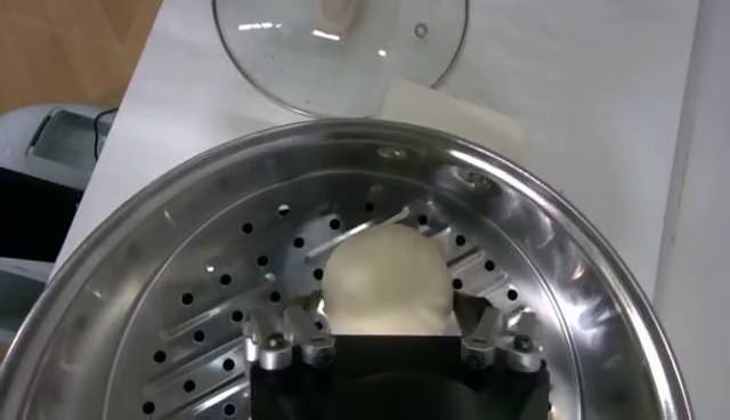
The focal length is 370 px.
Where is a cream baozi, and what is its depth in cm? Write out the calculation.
Location: (384, 276)
Edge pixels: (322, 279), (451, 279)
Apparent size = 451 - 322 = 129 px
Physical size ≈ 8.0 cm
Distance from the camera = focal length · physical size / apparent size = 370 · 8.0 / 129 = 22.9 cm
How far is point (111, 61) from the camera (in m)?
1.127
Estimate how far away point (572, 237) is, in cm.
17.5
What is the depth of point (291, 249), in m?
0.233
